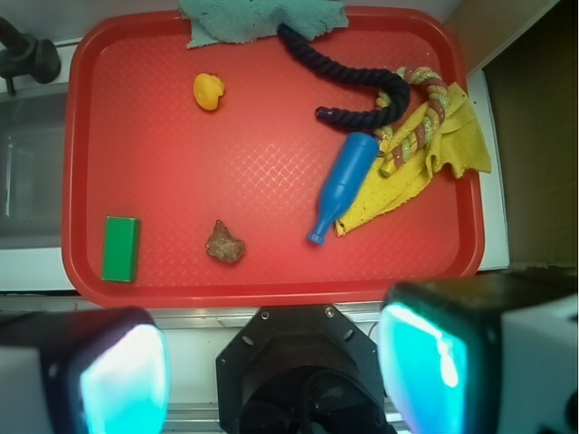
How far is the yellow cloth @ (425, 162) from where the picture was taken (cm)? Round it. Roughly 29cm.
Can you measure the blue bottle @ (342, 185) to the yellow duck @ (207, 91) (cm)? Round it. Roughly 16cm.
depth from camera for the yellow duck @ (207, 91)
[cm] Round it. Roughly 28cm.
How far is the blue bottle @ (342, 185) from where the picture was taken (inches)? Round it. Roughly 11in.
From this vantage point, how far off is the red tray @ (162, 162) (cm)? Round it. Roughly 30cm.
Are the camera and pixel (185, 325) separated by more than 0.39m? No.
